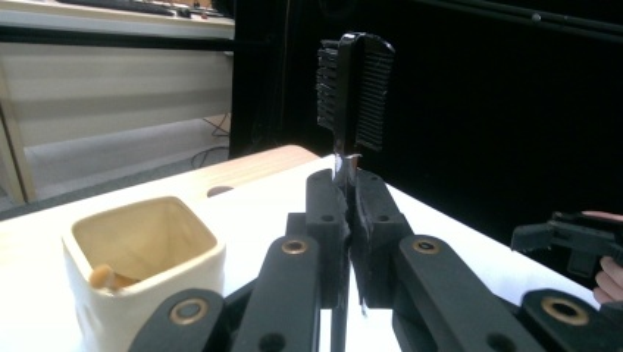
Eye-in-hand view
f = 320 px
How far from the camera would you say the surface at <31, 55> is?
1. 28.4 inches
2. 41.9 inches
2

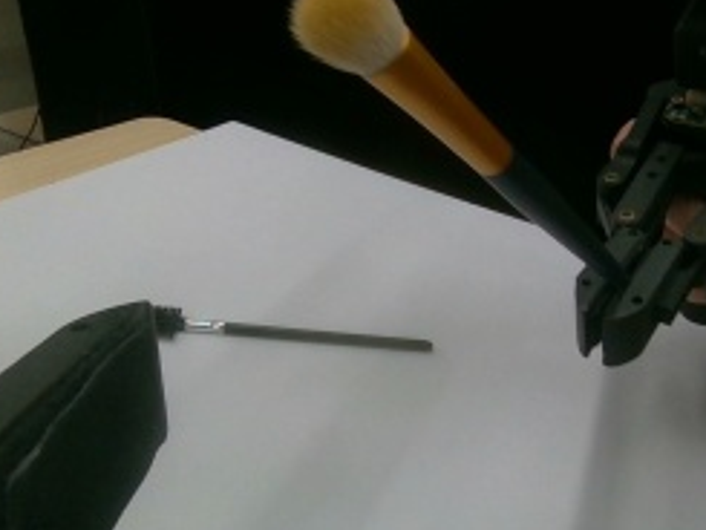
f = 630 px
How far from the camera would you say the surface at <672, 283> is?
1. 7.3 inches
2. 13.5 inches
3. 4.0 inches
1

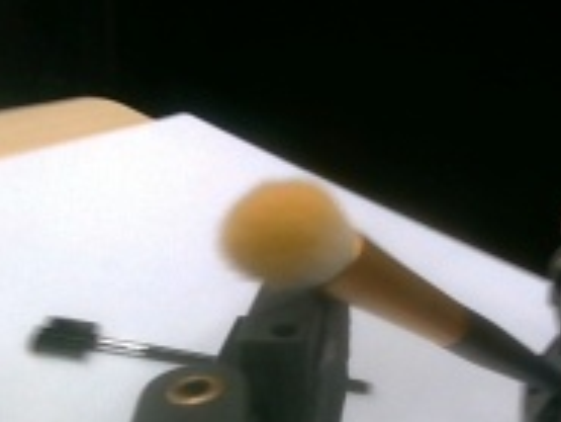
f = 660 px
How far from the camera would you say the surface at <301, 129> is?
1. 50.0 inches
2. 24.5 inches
1

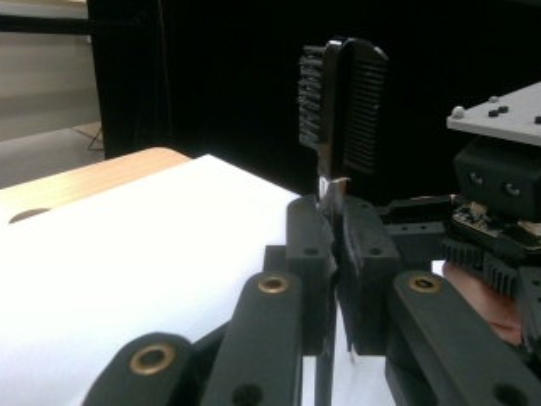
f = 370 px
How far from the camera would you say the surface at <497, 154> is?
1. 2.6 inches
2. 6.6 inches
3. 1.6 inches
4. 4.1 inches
2

